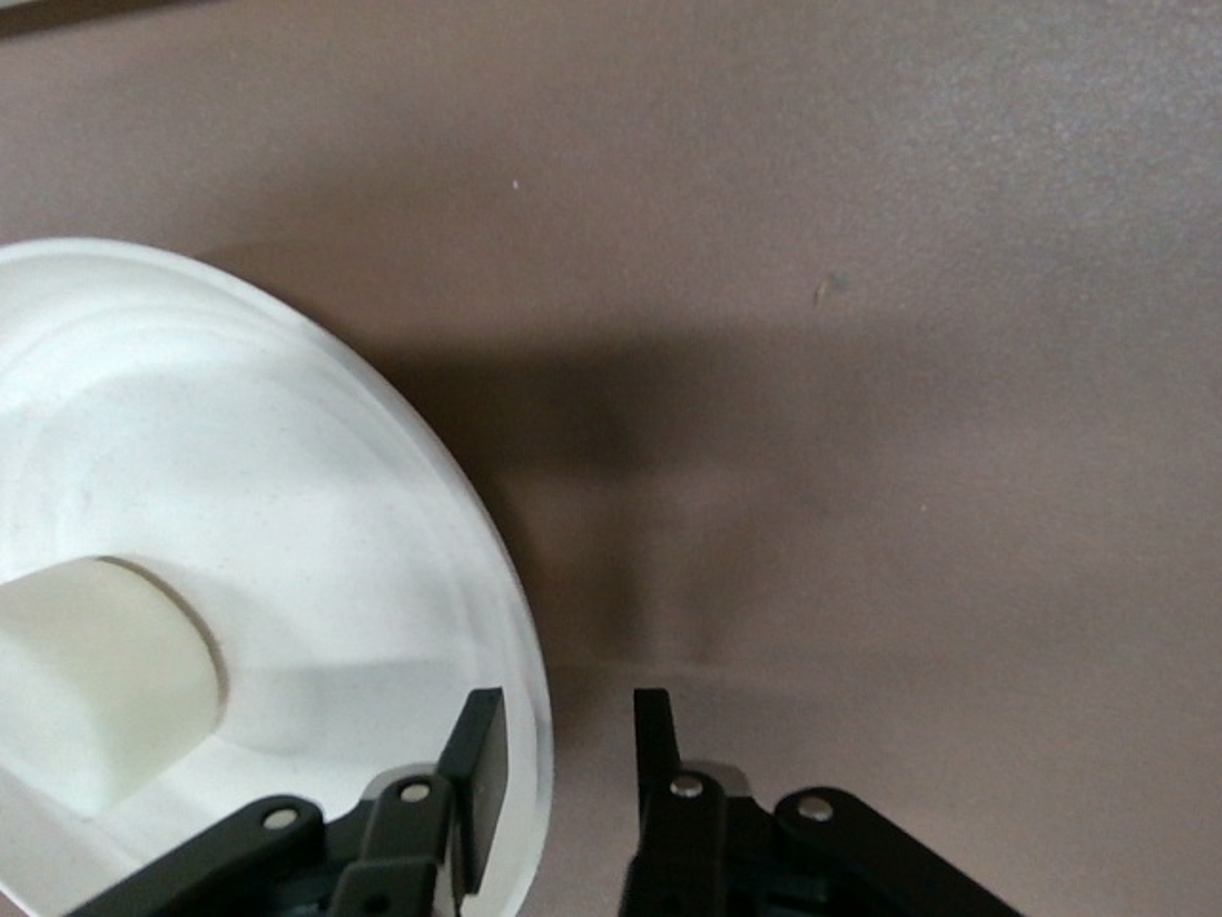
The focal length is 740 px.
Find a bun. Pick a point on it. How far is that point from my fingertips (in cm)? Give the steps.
Where the fingertips would meet: at (567, 730), depth ≈ 16.4 cm
Bun: at (98, 671), depth ≈ 17.2 cm
Ahead = object depth - fingertip depth = 17.2 - 16.4 = 0.8 cm
Right of the fingertips ≈ -11.1 cm
Down from the fingertips ≈ -1.0 cm
Distance = sqrt(ahead^2 + right^2 + down^2) = sqrt(0.8^2 + (-11.1)^2 + (-1.0)^2) = 11.2 cm
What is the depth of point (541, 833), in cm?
14.7
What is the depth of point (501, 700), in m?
0.157
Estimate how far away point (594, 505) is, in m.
0.156
